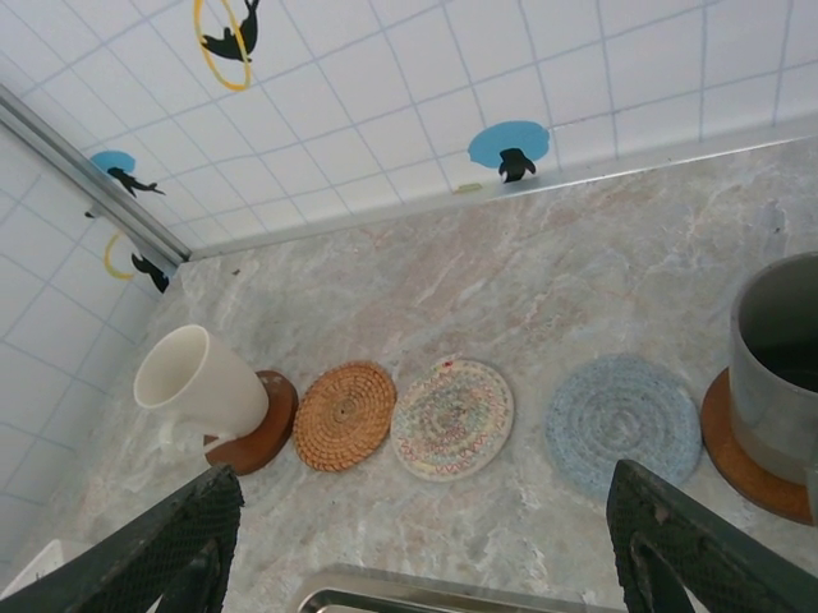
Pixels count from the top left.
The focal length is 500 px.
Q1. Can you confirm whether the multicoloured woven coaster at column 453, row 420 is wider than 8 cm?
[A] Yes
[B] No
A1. [A]

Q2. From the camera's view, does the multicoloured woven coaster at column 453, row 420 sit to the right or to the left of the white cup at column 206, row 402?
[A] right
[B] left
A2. [A]

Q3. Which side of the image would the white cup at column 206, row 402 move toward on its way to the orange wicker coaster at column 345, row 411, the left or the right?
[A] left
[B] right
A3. [B]

